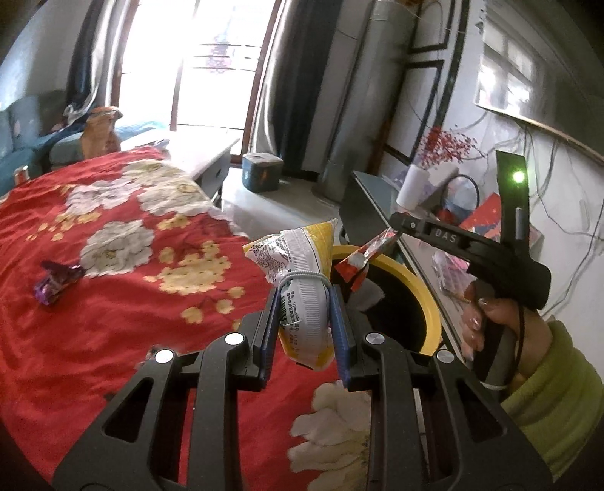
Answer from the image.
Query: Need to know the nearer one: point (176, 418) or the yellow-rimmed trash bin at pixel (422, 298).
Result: Point (176, 418), it seems.
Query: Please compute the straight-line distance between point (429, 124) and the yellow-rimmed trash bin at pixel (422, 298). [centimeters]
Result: About 127.2 cm.
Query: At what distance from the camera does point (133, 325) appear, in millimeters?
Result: Approximately 159 mm.
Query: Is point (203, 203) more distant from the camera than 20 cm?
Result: yep
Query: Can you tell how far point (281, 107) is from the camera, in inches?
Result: Maybe 63.5 in.
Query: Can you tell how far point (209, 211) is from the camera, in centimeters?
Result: I'd say 32.4 cm.
